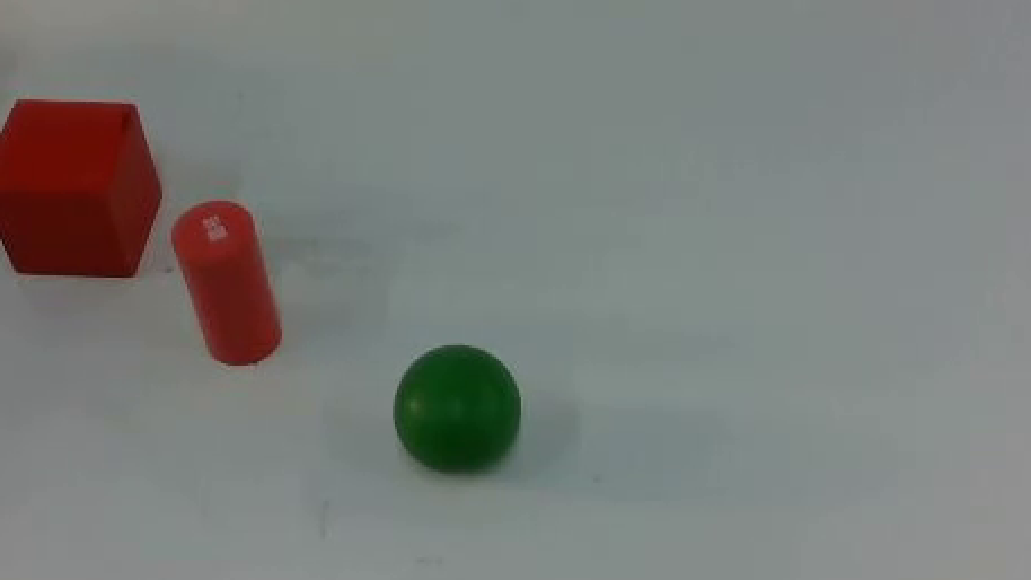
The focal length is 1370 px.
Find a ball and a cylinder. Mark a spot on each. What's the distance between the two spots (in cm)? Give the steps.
Ball: pixel (459, 409), depth ≈ 45.4 cm
Cylinder: pixel (224, 278), depth ≈ 47.8 cm
Difference across the image ≈ 9.3 cm
Depth difference = 47.8 − 45.4 = 2.4 cm
Straight-line distance = √(difference across the image² + depth difference²) = √(9.3² + 2.4²) = 9.6 cm
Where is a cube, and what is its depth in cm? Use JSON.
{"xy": [71, 188], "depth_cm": 50.8}
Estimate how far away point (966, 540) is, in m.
0.450
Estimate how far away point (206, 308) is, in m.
0.492
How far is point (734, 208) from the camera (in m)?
0.555
